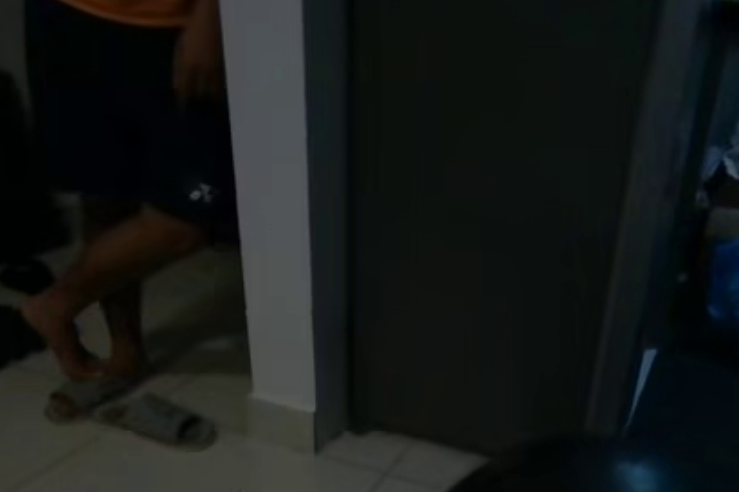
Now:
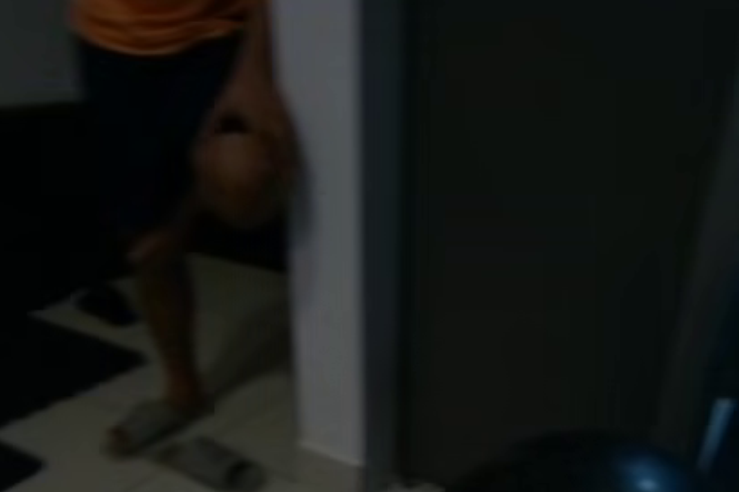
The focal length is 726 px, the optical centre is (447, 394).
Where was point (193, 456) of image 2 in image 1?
[142, 415]
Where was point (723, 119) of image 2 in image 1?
[647, 65]
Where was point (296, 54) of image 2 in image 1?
[242, 2]
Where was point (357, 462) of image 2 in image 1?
[311, 409]
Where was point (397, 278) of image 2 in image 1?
[344, 227]
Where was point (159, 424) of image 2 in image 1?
[103, 386]
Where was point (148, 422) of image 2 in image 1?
[92, 385]
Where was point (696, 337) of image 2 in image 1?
[628, 271]
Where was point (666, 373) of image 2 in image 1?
[601, 307]
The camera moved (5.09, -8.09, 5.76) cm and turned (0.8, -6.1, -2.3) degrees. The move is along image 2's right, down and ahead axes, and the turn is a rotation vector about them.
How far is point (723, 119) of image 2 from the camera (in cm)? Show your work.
In image 1: (647, 65)
Lens distortion: small
Without the rotation = (647, 65) rotated by (-0.8, 6.1, 2.3) degrees = (745, 75)
Shift in y = 75 - 119 = -44 px
Pixels from centre = 75 - 394 = -319 px
Depth = (focal length · move down - pixels from centre · move ahead) / shift = (726 · (-8.09) - (-319) · 5.76) / (-44) = (-5873.34 - (-1837.44)) / (-44) = -4035.9 / (-44) = 91.7 cm
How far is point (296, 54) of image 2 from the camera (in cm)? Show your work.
In image 1: (242, 2)
Lens distortion: small
Without the rotation = (242, 2) rotated by (-0.8, 6.1, 2.3) degrees = (340, 18)
Shift in x = 340 - 296 = 44 px
Pixels from centre = 340 - 447 = -107 px
Depth = (focal length · move right - pixels from centre · move ahead) / shift = (726 · 5.09 - (-107) · 5.76) / 44 = (3695.34 - (-616.32)) / 44 = 4311.66 / 44 = 98.0 cm
